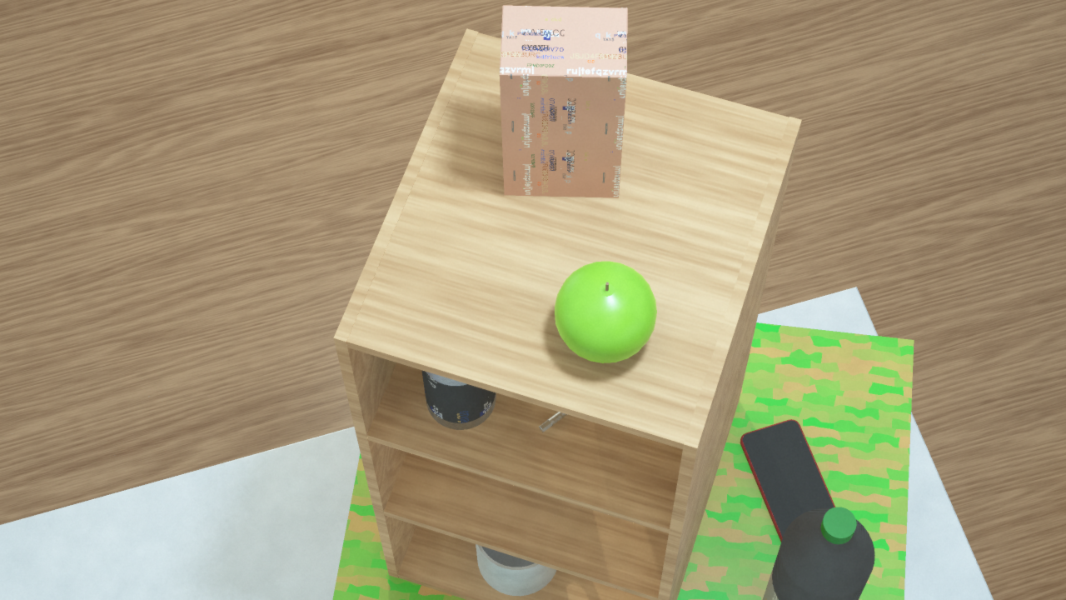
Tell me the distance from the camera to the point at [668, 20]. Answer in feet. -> From the lens, the point at [668, 20] is about 10.8 ft away.
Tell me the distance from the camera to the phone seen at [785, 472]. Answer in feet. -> From the lens, the phone seen at [785, 472] is about 6.5 ft away.
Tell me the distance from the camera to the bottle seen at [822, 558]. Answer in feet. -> From the lens, the bottle seen at [822, 558] is about 5.5 ft away.
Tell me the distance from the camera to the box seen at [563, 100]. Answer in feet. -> From the lens, the box seen at [563, 100] is about 4.5 ft away.
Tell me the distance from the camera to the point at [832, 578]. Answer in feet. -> From the lens, the point at [832, 578] is about 5.5 ft away.
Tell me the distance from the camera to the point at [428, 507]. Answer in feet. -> From the lens, the point at [428, 507] is about 5.8 ft away.
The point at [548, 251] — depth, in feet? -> The estimated depth of the point at [548, 251] from the camera is 4.9 ft.
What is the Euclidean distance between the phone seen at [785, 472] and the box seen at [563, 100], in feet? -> Going straight from the phone seen at [785, 472] to the box seen at [563, 100] covers 2.4 ft.
